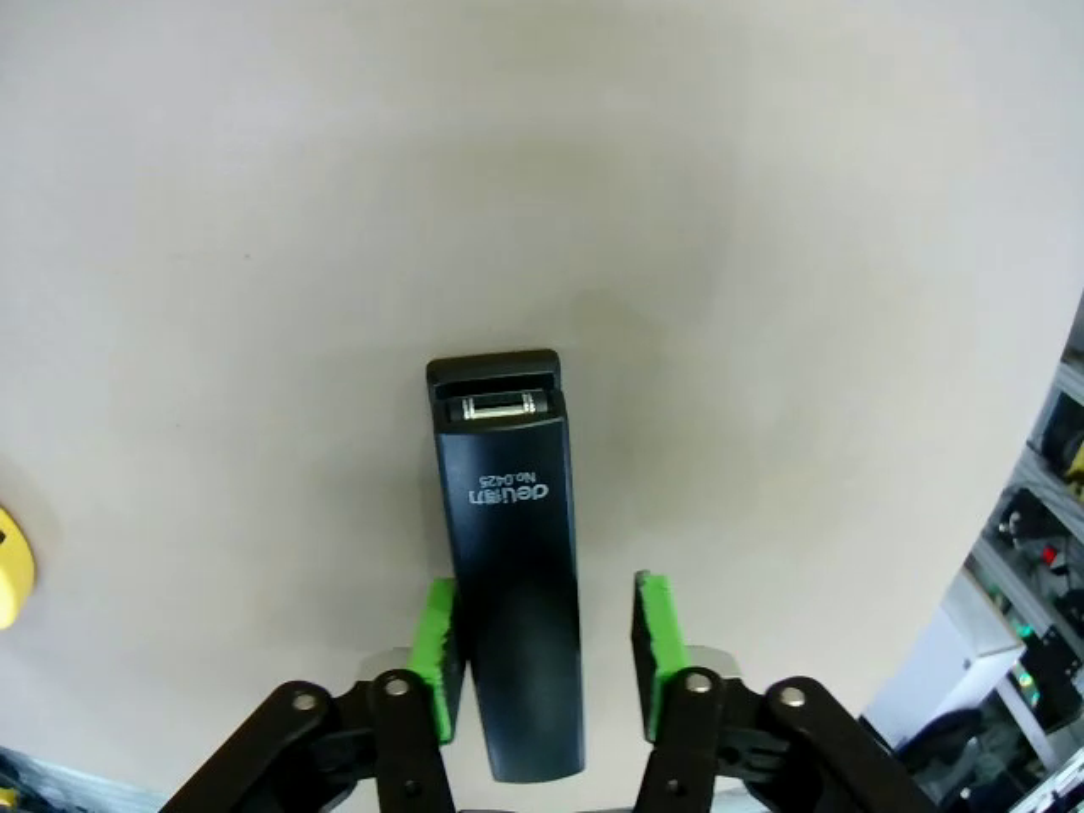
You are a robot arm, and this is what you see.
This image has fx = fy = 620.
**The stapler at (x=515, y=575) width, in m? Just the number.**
0.03

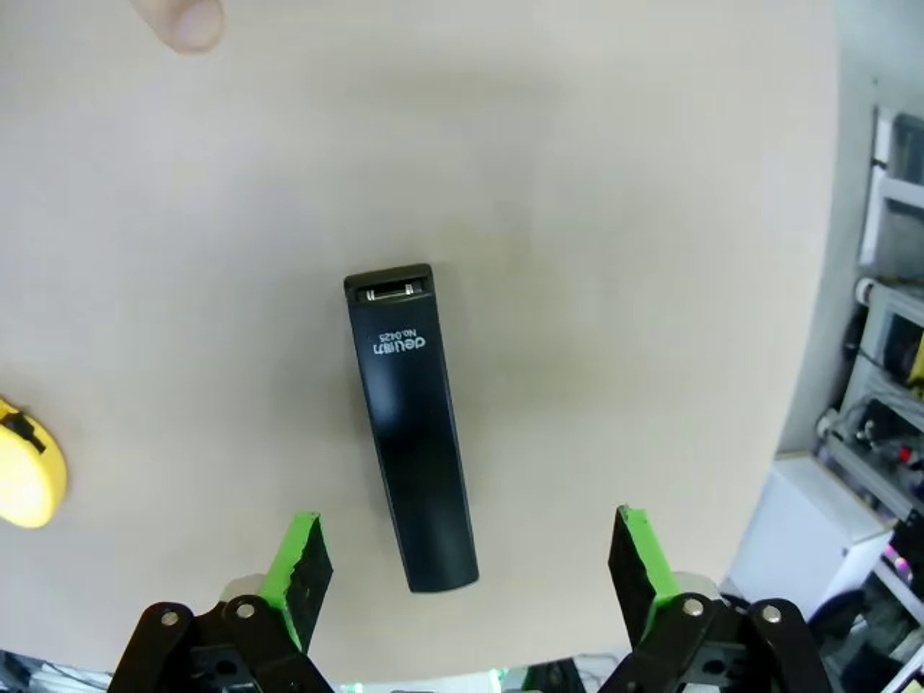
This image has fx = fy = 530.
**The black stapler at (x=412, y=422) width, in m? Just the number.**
0.03

